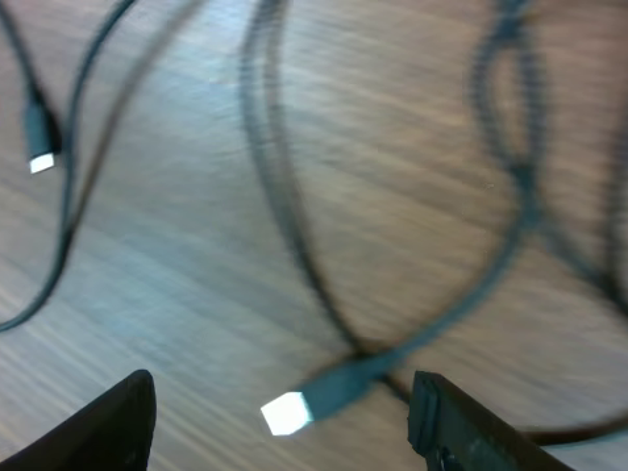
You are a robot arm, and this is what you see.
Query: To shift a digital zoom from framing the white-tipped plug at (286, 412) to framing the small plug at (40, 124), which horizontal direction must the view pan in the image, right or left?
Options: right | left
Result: left
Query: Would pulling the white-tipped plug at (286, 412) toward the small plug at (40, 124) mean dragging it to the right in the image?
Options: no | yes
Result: no
